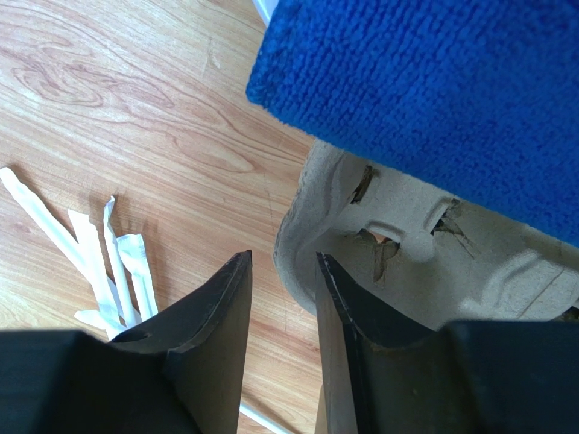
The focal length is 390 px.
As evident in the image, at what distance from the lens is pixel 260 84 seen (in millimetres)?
64

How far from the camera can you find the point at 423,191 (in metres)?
0.18

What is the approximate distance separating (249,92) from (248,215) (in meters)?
0.16

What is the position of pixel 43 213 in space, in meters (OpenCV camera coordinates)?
(-0.149, -0.002, 0.231)

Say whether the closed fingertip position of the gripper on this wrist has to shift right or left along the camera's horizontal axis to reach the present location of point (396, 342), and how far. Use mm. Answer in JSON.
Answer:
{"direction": "right", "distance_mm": 22}

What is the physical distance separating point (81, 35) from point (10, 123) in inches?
2.68

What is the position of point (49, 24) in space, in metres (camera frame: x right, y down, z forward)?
(-0.114, -0.092, 0.181)

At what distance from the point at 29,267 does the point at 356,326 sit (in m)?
0.26

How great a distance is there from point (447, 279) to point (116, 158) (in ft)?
0.60

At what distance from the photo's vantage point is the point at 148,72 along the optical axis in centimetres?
18.9

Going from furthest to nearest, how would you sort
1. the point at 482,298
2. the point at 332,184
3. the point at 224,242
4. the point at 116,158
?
the point at 224,242
the point at 116,158
the point at 482,298
the point at 332,184

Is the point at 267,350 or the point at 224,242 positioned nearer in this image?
the point at 224,242

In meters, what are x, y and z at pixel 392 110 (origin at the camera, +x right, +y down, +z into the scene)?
(0.016, -0.017, 0.062)

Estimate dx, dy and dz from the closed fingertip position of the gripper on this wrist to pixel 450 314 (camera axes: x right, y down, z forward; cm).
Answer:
(7.6, 2.7, 2.7)

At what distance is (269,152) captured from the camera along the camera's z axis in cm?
20.5

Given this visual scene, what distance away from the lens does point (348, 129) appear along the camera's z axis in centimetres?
6.7

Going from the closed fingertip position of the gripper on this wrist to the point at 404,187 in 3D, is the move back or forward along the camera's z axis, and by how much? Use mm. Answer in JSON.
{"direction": "forward", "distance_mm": 36}

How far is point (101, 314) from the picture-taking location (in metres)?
0.25

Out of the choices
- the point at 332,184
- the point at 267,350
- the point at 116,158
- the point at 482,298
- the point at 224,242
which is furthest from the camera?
the point at 267,350

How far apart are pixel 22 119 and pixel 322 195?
0.570 ft

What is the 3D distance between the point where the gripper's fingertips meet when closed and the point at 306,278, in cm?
2.4

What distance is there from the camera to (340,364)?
7.6cm

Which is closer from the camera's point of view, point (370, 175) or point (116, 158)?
point (370, 175)

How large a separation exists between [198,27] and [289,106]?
138 millimetres

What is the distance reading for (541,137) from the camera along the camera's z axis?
63 millimetres

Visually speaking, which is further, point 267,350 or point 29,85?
point 267,350

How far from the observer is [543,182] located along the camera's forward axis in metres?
0.07
